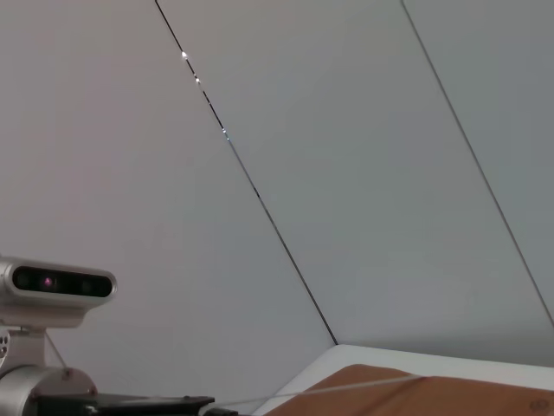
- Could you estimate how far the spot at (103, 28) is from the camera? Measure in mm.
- Roughly 889 mm from the viewpoint.
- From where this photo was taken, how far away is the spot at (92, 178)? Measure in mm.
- It's roughly 855 mm from the lens.
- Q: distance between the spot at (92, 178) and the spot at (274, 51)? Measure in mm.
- Approximately 357 mm.
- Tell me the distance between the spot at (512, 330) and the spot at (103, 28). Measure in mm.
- About 784 mm, straight-line.
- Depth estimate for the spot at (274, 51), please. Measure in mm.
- 790 mm from the camera.
